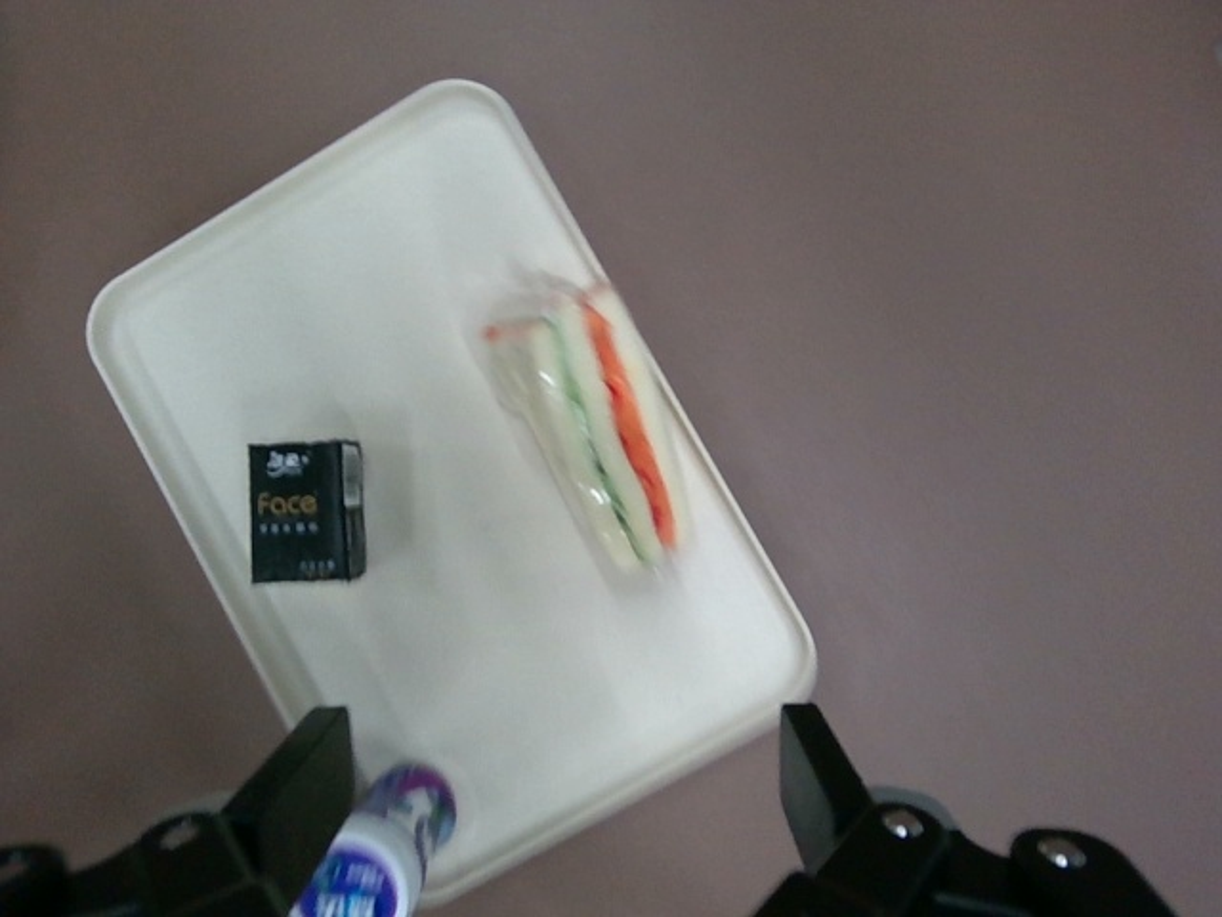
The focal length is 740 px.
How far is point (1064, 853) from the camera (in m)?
0.088
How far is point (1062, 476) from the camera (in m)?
0.380
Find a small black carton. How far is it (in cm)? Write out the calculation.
Location: (308, 486)
Edge pixels: (305, 444), (309, 579)
Size in the image = sqrt((309 - 305)^2 + (579 - 444)^2) = 135 px
Physical size ≈ 6.9 cm
Depth = focal length * physical size / size in the image = 740 * 6.9 / 135 = 37.8 cm
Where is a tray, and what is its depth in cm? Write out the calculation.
Location: (485, 654)
Edge pixels: (267, 186), (622, 807)
Size in the image = sqrt((622 - 267)^2 + (807 - 186)^2) = 715 px
Physical size ≈ 39.2 cm
Depth = focal length * physical size / size in the image = 740 * 39.2 / 715 = 40.6 cm
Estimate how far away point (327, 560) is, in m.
0.371
